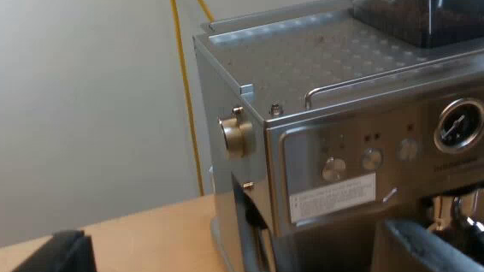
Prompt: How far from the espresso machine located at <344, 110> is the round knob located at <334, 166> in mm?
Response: ~42 mm

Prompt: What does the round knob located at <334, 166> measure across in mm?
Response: ~17 mm

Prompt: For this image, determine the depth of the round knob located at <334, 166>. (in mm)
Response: ~371 mm

